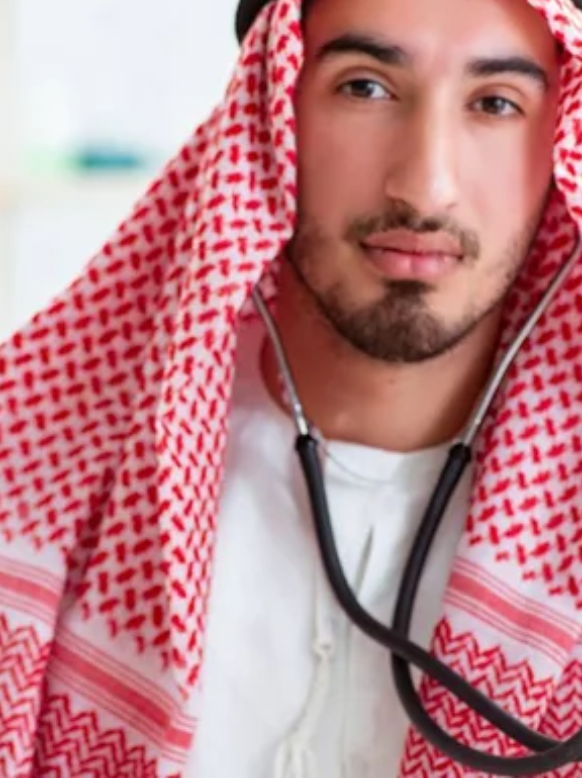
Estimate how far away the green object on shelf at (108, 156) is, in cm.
323.0
